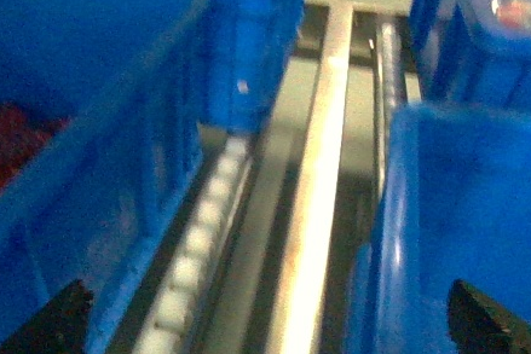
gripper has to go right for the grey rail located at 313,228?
yes
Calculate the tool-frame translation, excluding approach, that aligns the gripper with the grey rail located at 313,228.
6.8 cm to the right, then 17.8 cm down
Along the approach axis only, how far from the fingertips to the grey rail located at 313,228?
roughly 27.8 cm
